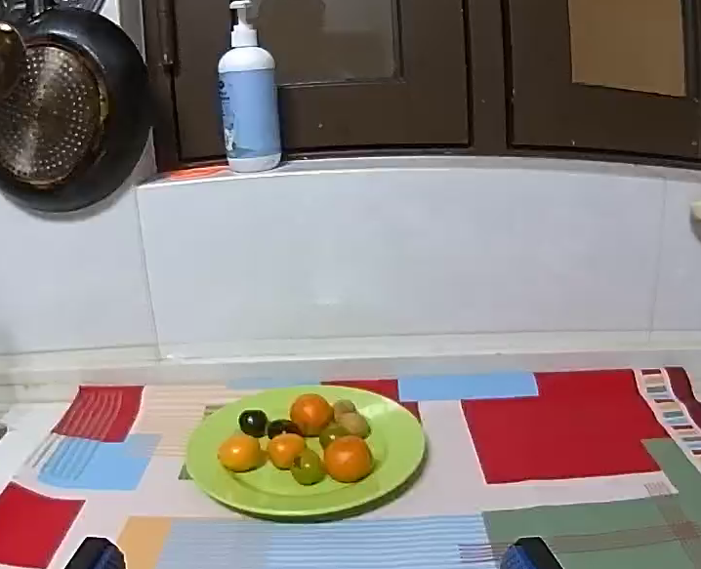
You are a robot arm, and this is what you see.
[request] What depth does the camera see the spot at pixel (x=679, y=387) at?
[reply] 25 inches.
[request] What's the z-distance of the spot at pixel (x=531, y=528) from the camera?
[reply] 17 inches.
[request] What's the distance to the spot at pixel (x=274, y=199) from the camera position?
[reply] 25 inches.
